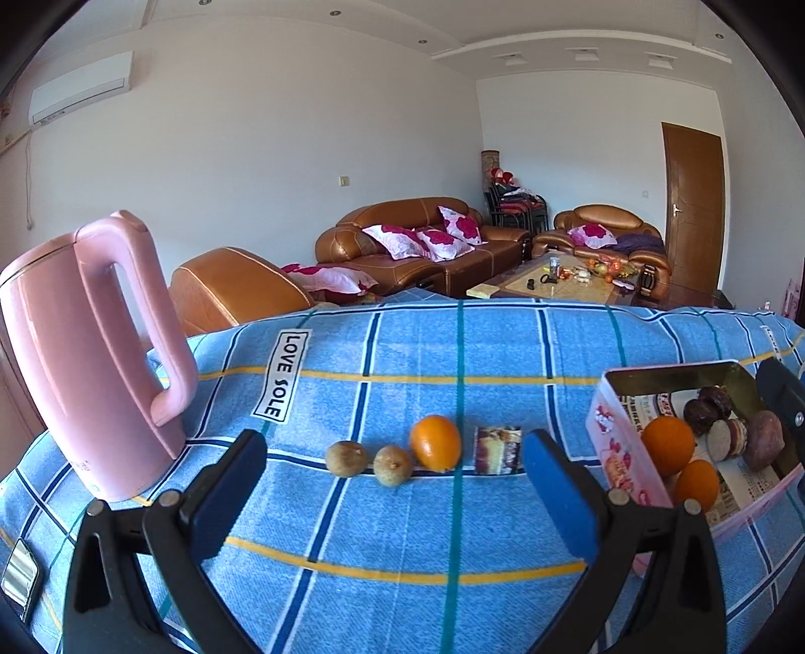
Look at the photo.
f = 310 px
Tell me: the orange seen at (434, 436) or the blue checked cloth, which is nearer the camera?
(1) the orange
(2) the blue checked cloth
Answer:
2
narrower than 6 cm, the orange seen at (434, 436)?
(1) Yes
(2) No
Answer:
1
In three-dimensional space, how far apart are the orange seen at (434, 436) and the blue checked cloth seen at (448, 562)?
(1) 5 cm
(2) 8 cm
Answer:
2
